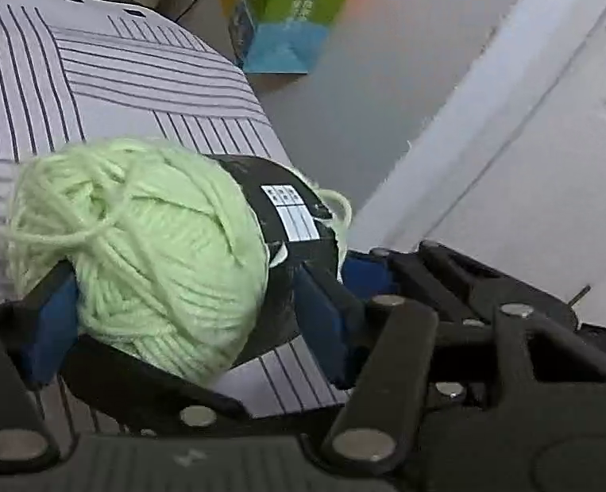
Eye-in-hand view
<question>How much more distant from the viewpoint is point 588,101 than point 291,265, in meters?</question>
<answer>About 0.579m.</answer>
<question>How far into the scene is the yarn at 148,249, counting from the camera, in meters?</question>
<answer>About 0.129m.</answer>
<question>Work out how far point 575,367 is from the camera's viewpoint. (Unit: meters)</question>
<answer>About 0.085m.</answer>
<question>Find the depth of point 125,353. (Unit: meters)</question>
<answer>About 0.126m.</answer>
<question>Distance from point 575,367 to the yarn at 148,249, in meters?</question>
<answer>About 0.091m.</answer>
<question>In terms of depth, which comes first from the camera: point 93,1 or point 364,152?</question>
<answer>Point 93,1.</answer>
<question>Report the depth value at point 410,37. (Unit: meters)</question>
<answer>About 0.655m.</answer>
